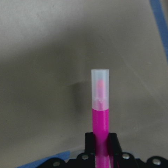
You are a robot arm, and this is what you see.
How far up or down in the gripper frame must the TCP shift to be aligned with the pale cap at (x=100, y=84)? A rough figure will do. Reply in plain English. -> Seen from the wrist camera, the pale cap at (x=100, y=84) sits off the gripper axis vertically, at 6 cm up.
